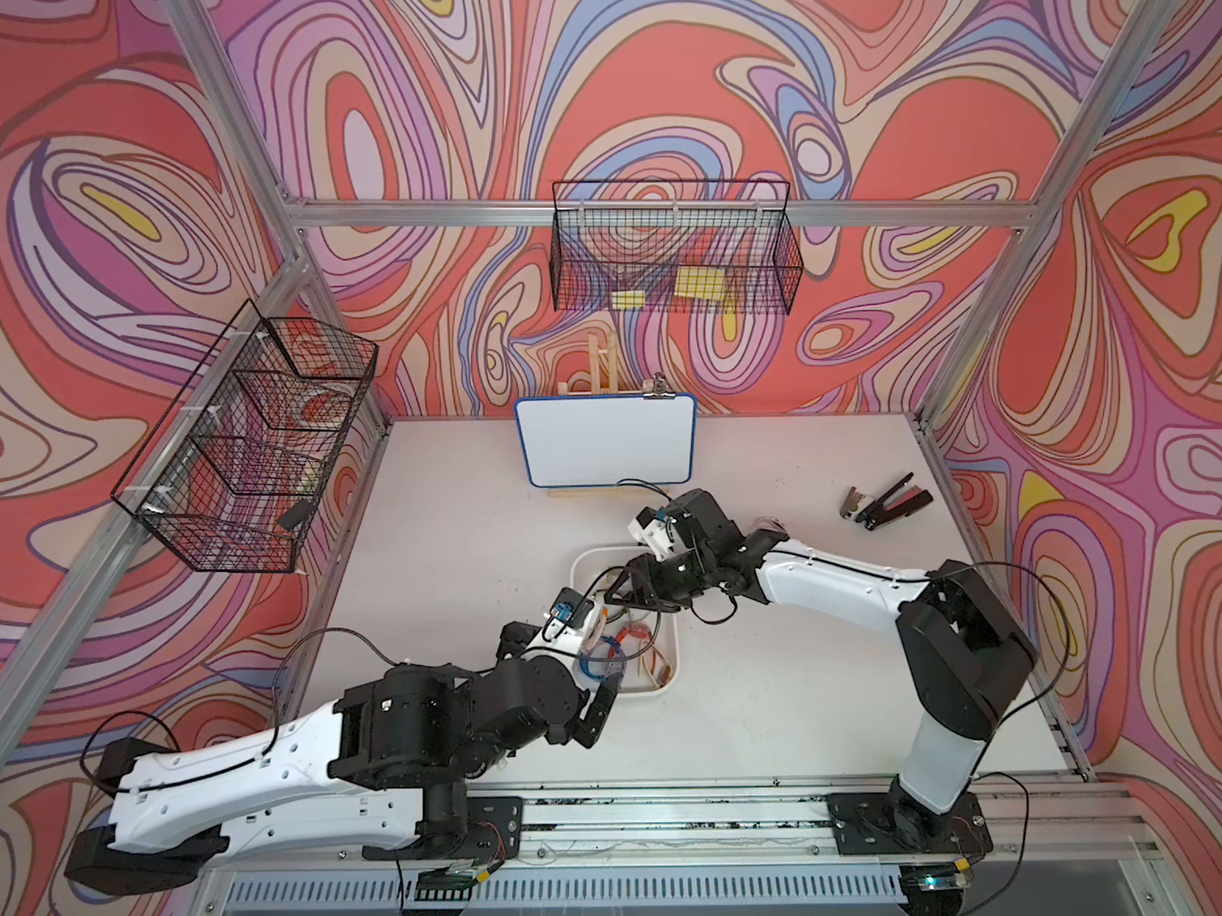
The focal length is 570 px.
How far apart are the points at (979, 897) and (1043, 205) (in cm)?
97.8
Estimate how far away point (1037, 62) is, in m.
0.78
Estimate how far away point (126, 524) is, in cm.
60.9
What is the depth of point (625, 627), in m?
0.90
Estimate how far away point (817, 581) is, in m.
0.59
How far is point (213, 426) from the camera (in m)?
0.73
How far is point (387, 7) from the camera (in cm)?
73.3
